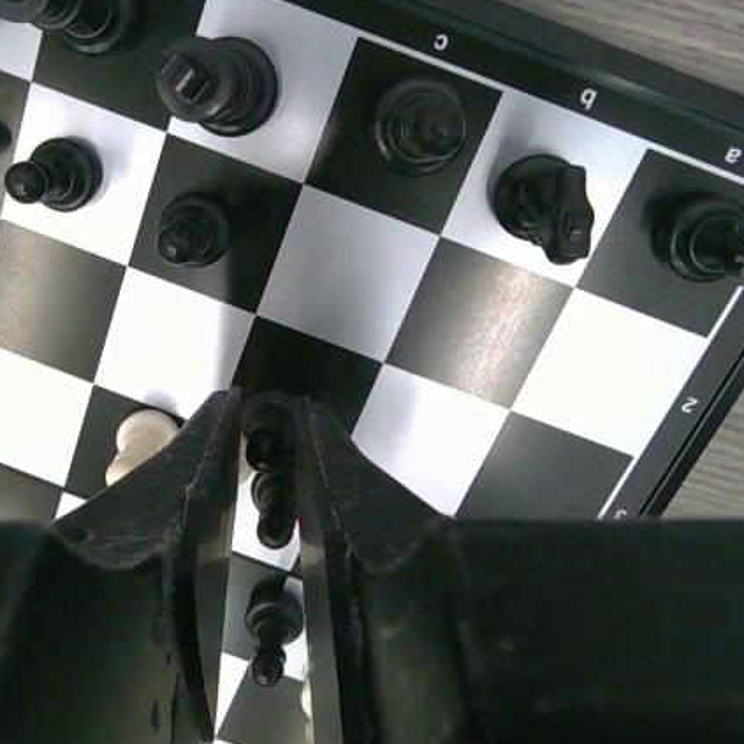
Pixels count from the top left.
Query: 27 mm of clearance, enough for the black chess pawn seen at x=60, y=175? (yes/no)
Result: yes
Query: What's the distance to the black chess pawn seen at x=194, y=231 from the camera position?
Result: 136 mm
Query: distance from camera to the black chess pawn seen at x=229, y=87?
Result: 108 mm
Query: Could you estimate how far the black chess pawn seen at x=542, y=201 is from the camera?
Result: 126 mm
